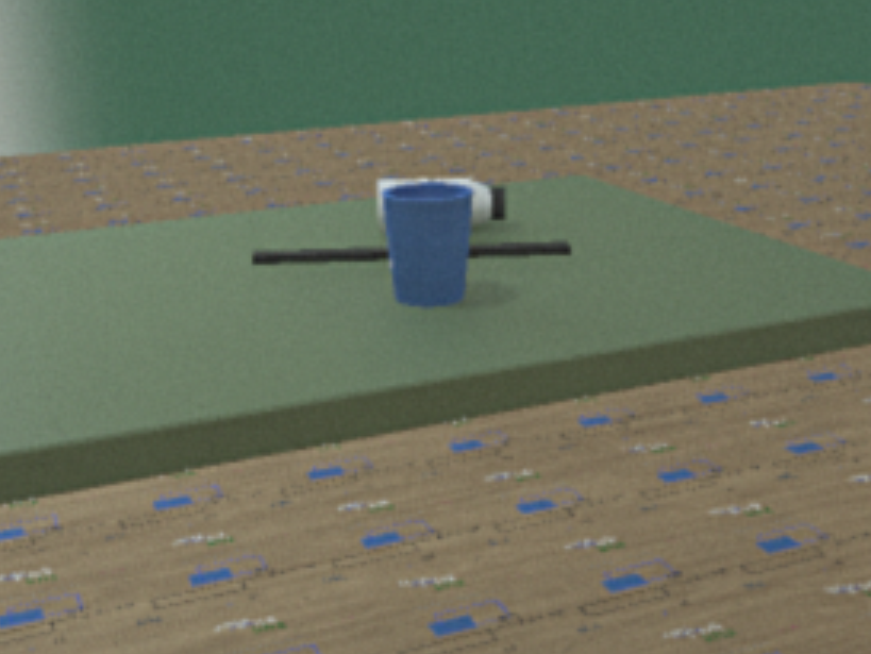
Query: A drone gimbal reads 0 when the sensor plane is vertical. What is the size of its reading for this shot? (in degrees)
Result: Roughly 18 deg
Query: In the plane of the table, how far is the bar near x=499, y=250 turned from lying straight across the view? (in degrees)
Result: Roughly 3 deg
